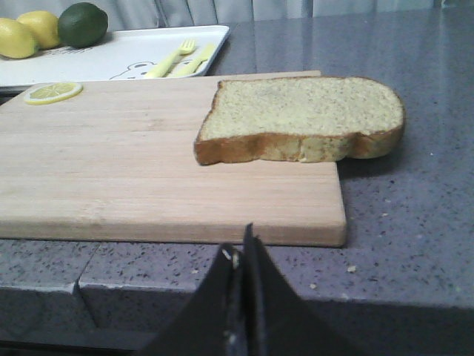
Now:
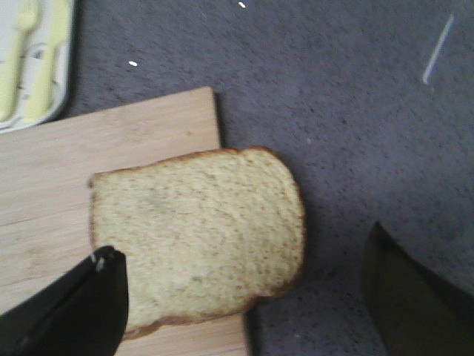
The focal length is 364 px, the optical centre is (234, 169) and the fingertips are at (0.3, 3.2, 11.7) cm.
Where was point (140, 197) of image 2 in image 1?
[258, 90]
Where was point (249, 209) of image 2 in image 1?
[352, 99]
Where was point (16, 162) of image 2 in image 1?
[158, 87]
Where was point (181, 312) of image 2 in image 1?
[282, 132]
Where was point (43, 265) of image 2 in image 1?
[162, 126]
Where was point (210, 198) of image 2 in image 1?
[317, 92]
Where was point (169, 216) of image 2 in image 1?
[280, 97]
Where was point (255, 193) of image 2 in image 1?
[358, 93]
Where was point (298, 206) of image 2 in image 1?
[398, 102]
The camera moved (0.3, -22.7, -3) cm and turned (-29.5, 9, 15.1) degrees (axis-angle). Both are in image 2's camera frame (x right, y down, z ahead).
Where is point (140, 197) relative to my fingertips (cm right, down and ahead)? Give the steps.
In image 1: (258, 90)
Lens distortion: small
With the camera's turn undone = (258, 90) rotated by (29.5, -9, -15.1) degrees = (140, -152)
Disparity in y = -152 - 197 = -349 px
Pixels from centre = -152 - 169 = -321 px
Depth = (focal length * move down - pixels from centre * move ahead) / disparity = (364 * (-22.7) - (-321) * (-3)) / (-349) = (-8262.8 - 963) / (-349) = -9225.8 / (-349) = 26.4 cm
Right of the camera = (x - centre x) * depth / focal length = (140 - 234) * 26.4 / 364 = -6.8 cm
Down from the camera = (y - centre y) * depth / focal length = (197 - 169) * 26.4 / 364 = 2.0 cm
Offset = (right, down, depth) - fingertips = (-6.8, 2.0, 26.4) - (0.3, 3.2, 11.7) = (-7.1, -1.2, 14.7) cm
Would the fingertips close on that exact spot? no
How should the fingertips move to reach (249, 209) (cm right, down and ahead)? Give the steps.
In image 1: (352, 99)
Lens distortion: small
With the camera's turn undone = (352, 99) rotated by (29.5, -9, -15.1) degrees = (260, -163)
Disparity in y = -163 - 209 = -372 px
Pixels from centre = -163 - 169 = -332 px
Depth = (focal length * move down - pixels from centre * move ahead) / disparity = (364 * (-22.7) - (-332) * (-3)) / (-372) = (-8262.8 - 996) / (-372) = -9258.8 / (-372) = 24.9 cm
Right of the camera = (x - centre x) * depth / focal length = (249 - 234) * 24.9 / 364 = 1.0 cm
Down from the camera = (y - centre y) * depth / focal length = (209 - 169) * 24.9 / 364 = 2.7 cm
Offset = (right, down, depth) - fingertips = (1.0, 2.7, 24.9) - (0.3, 3.2, 11.7) = (0.7, -0.5, 13.2) cm
Would the fingertips close on that exact spot? no
